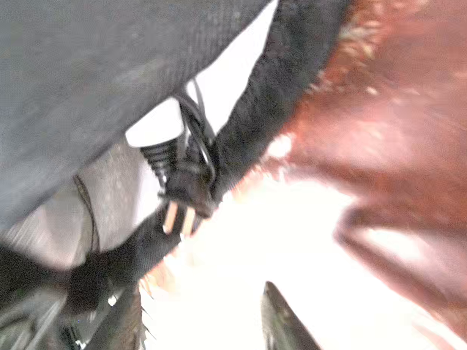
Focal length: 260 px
(1) Tell me the sideways offset of the plug at [190, 188] relative to the end effector.
Solution: Looks like 0.2 inches to the left.
(2) What's the gripper-frame vertical offset between the gripper's line and the plug at [190, 188]?
Solution: Estimate: 0.3 inches up.
(3) Depth estimate for the plug at [190, 188], please.
Solution: Estimated at 5.5 inches.
